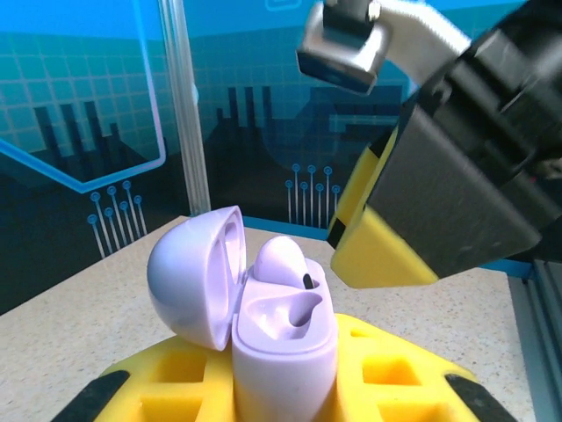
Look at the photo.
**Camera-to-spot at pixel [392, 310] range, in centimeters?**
49.2 centimetres

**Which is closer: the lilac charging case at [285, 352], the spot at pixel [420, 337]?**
The lilac charging case at [285, 352]

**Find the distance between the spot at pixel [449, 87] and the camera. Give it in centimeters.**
11.6 centimetres

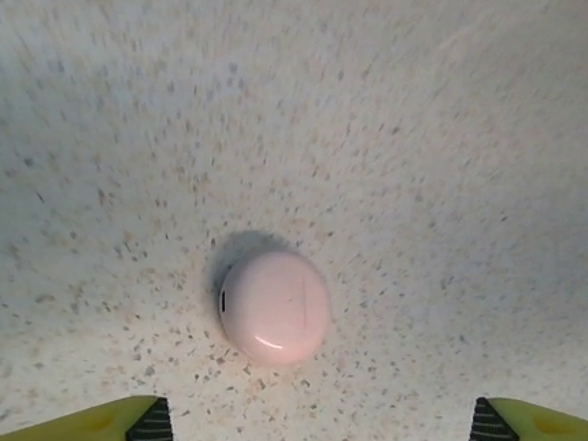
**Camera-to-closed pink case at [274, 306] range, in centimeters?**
21.7 centimetres

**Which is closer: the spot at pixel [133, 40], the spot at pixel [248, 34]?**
The spot at pixel [133, 40]

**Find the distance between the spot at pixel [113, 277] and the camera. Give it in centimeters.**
20.5 centimetres

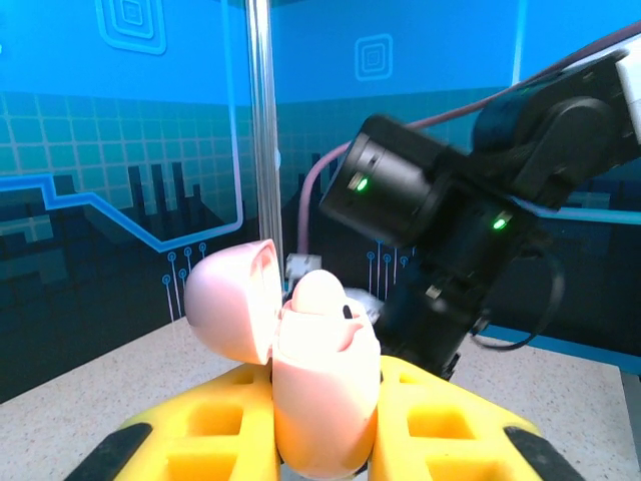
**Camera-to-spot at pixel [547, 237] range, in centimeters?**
23.4 centimetres

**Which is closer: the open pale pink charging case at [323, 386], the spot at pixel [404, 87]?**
The open pale pink charging case at [323, 386]

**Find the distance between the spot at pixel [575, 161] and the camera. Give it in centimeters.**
20.0 centimetres

